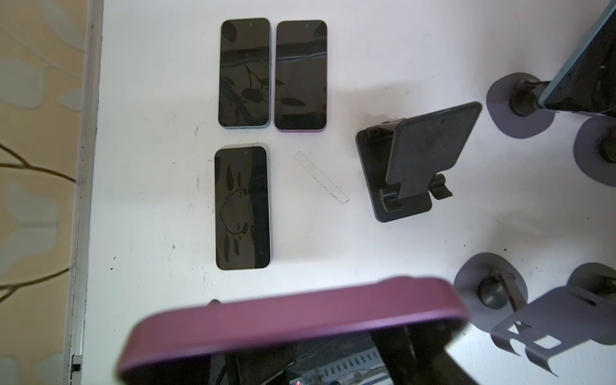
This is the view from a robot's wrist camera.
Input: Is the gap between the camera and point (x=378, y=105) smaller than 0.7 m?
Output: yes
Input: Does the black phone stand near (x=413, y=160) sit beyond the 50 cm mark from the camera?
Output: no
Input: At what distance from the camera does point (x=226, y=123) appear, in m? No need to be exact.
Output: 0.29
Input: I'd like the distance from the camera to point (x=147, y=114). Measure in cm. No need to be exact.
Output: 30
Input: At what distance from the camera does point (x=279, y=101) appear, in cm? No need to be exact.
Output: 29
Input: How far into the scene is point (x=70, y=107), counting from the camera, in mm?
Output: 295
